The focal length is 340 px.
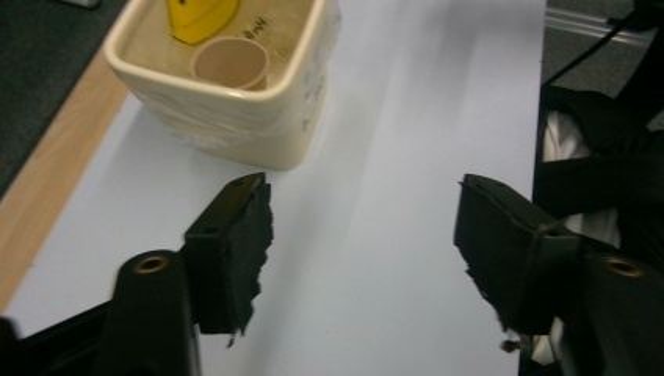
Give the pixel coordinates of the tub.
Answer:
(226, 86)

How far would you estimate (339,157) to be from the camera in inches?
15.50

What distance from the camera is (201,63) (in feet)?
1.142

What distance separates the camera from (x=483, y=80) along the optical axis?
1.397 feet

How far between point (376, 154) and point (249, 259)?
1.058ft

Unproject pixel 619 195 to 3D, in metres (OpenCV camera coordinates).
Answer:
(0.274, 0.006, 0.322)

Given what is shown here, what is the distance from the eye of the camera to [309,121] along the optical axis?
361 mm

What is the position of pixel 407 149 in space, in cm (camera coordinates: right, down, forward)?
(8.8, -4.5, 39.5)

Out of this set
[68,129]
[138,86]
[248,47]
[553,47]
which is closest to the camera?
[138,86]

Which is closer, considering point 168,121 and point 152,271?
point 152,271

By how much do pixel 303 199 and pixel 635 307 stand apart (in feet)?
1.087

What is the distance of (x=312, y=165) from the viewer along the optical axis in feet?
1.285

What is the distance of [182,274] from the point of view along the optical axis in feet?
0.215

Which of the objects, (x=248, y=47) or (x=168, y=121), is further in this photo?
(x=248, y=47)

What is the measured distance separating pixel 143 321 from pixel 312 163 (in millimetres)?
341

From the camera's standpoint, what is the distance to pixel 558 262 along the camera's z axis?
70mm

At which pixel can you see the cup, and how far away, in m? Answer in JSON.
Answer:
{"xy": [232, 63], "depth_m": 0.363}

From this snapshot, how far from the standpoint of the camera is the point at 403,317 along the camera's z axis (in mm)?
329

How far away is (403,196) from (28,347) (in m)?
0.340
